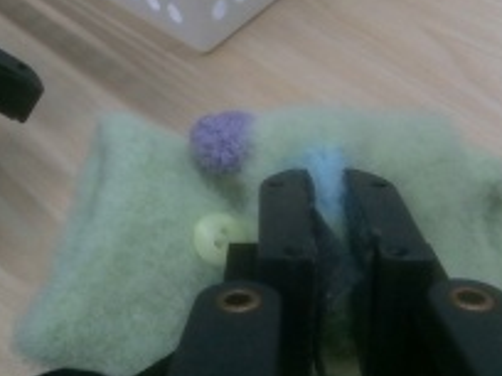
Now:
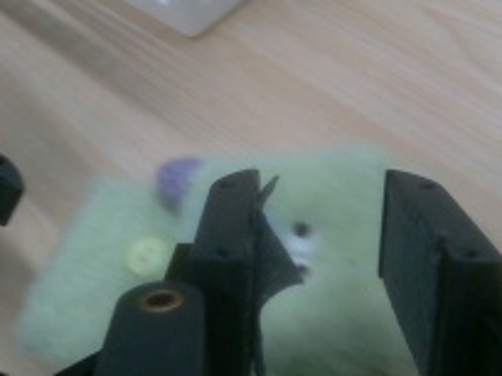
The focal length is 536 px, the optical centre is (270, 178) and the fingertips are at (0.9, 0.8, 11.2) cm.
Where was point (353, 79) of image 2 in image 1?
[358, 95]
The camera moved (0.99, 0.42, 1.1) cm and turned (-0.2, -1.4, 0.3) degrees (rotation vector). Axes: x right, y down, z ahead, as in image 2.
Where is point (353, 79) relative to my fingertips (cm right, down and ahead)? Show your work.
Match in image 1: (358, 95)
Lens distortion: small
Without the rotation = (358, 95) rotated by (0.2, 1.4, -0.3) degrees = (371, 92)
Disparity in x = 371 − 353 = 18 px
Pixels from centre = 371 − 270 = 101 px
Depth = (focal length × move right − pixels from centre × move ahead) ÷ disparity = (536 × 0.99 − 101 × 1.1) ÷ 18 = (530.64 − 111.1) ÷ 18 = 419.54 ÷ 18 = 23.3 cm
Right of the camera = (x − centre x) × depth ÷ focal length = (353 − 270) × 23.3 ÷ 536 = 3.6 cm
Down from the camera = (y − centre y) × depth ÷ focal length = (79 − 178) × 23.3 ÷ 536 = -4.3 cm
From the fingertips = (right, down, depth) − fingertips = (3.6, -4.3, 23.3) − (0.9, 0.8, 11.2) = (2.7, -5.1, 12.1) cm
Between the fingers? no
